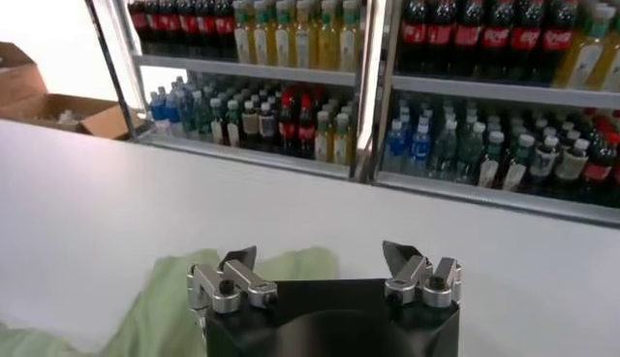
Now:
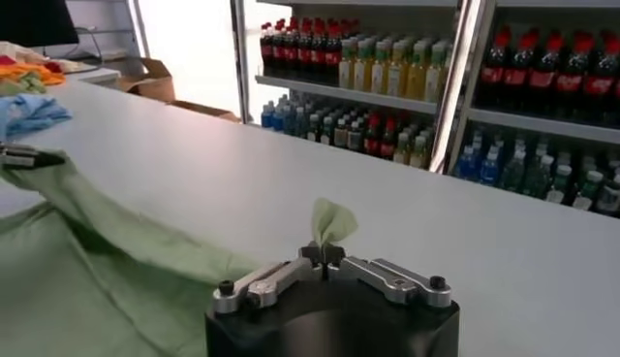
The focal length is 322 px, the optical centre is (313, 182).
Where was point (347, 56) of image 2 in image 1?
[243, 22]
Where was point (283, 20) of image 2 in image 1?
out of view
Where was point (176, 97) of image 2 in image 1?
[48, 88]
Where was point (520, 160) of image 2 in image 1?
[452, 130]
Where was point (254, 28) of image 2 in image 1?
out of view
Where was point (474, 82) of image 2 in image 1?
[394, 44]
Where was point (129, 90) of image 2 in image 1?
out of view
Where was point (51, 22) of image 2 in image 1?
out of view
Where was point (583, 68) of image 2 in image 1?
[510, 20]
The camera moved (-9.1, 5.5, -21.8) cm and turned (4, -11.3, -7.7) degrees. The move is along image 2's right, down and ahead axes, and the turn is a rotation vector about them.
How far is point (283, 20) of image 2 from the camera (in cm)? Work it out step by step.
In image 1: out of view, so can't triangulate
Depth ≈ 150.9 cm
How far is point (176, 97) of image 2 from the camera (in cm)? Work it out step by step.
In image 1: (48, 88)
Lens distortion: small
Corrected for the turn = (48, 88) rotated by (-4, 11.3, 7.7) degrees = (155, 96)
Parallax in x = 155 - 176 = -21 px
Pixels from centre = 155 - 313 = -158 px
Depth = (focal length × move right - pixels from centre × move ahead) / parallax = (322 × (-9.1) - (-158) × (-21.8)) / (-21) = (-2930.2 - 3444.4) / (-21) = -6374.6 / (-21) = 303.6 cm
